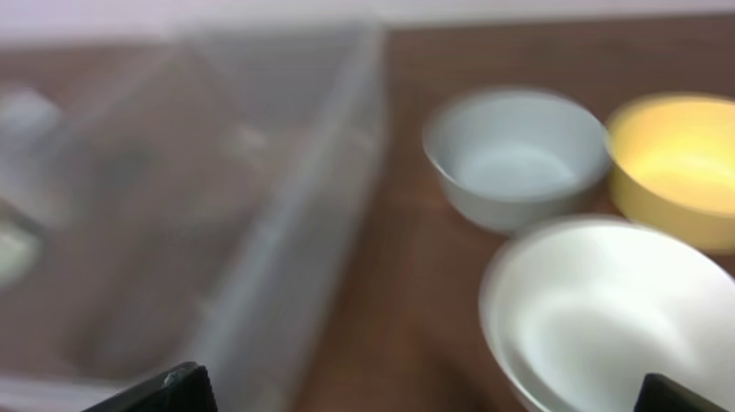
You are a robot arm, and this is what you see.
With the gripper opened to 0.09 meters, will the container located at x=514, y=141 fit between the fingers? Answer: no
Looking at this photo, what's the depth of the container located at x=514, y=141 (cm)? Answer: I'd estimate 35.7 centimeters.
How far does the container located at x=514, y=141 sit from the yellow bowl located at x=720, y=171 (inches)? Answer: Estimated: 5.9 inches.
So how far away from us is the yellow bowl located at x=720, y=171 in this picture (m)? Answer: Estimated at 0.315 meters.
